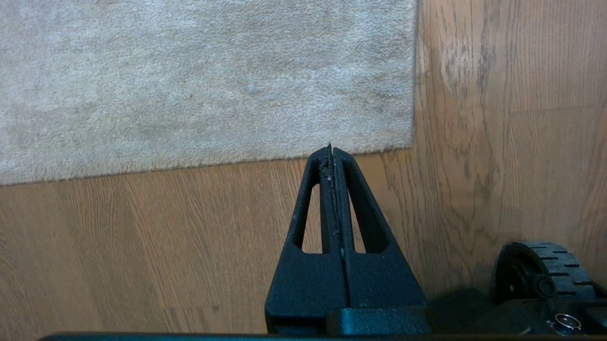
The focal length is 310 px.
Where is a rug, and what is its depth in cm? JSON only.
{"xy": [152, 84], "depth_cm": 47.5}
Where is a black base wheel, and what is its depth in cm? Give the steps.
Location: (540, 273)
Opposite edges: (494, 273), (583, 269)
Size in the image = sqrt((583 - 494)^2 + (273 - 269)^2) = 89 px
Actual size ≈ 13.4 cm
Distance from the camera = focal length * actual size / size in the image = 310 * 13.4 / 89 = 46.7 cm
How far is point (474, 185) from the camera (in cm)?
51.0
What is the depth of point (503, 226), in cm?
52.8
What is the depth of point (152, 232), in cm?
56.2
